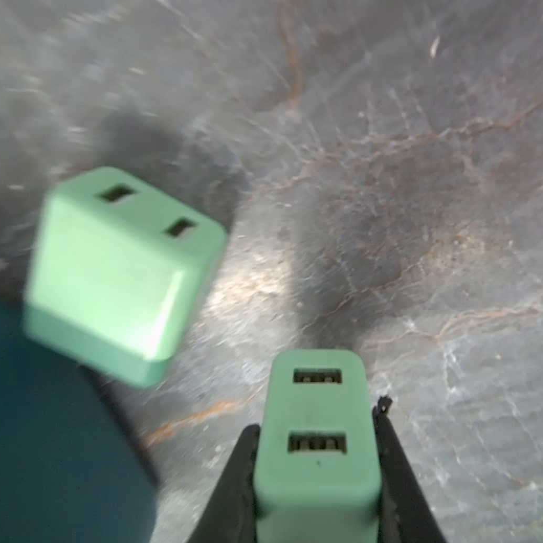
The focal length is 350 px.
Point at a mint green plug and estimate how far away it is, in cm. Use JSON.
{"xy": [128, 252], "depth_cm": 8.4}
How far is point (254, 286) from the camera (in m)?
0.116
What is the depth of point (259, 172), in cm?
10.0
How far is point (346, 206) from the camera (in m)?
0.101
